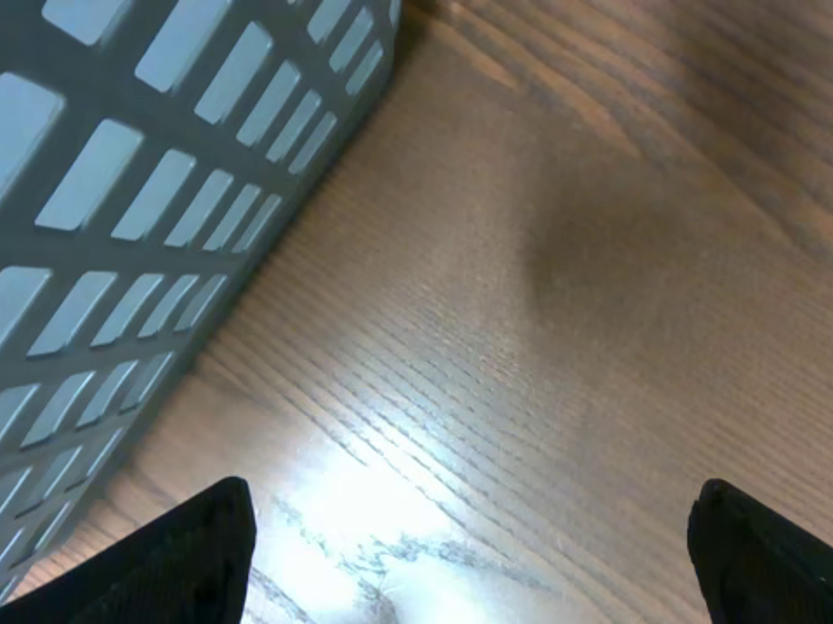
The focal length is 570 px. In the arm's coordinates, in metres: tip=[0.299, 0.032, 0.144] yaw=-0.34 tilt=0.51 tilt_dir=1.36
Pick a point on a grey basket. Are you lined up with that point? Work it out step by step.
Grey basket: at (134, 123)
Where the gripper would land: (488, 404)
Error right in the image ≈ -0.071 m
Error up in the image ≈ 0.075 m
Image right, in the arm's axes = (cos(yaw), sin(yaw)) = (cos(-0.34), sin(-0.34)) = (0.943, -0.333)
Image up, in the arm's axes = (-sin(yaw), cos(yaw)) = (0.333, 0.943)
Move = error right · image right + error up · image up = -0.071 · (0.943, -0.333) + 0.075 · (0.333, 0.943) = (-0.042, 0.094) m
New position = tip + move = (0.299, 0.032) + (-0.042, 0.094) = (0.257, 0.126) m
Length of the move = √((-0.042)² + 0.094²) = 0.103 m
Lined up (within 0.02 m)? 0.103 ≥ 0.02, so no
